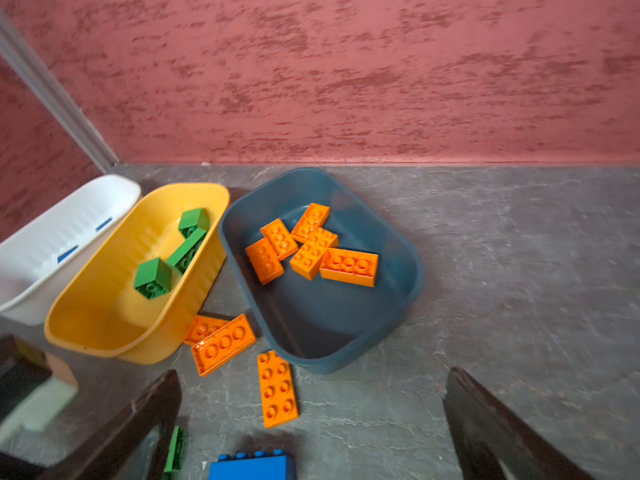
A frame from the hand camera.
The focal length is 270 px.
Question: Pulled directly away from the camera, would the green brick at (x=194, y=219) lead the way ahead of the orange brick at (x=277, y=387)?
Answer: Yes.

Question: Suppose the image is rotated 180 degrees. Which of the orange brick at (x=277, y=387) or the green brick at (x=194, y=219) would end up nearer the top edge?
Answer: The orange brick.

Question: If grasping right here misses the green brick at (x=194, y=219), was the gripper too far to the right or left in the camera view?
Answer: Right.

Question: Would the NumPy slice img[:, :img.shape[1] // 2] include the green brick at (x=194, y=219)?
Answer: Yes.

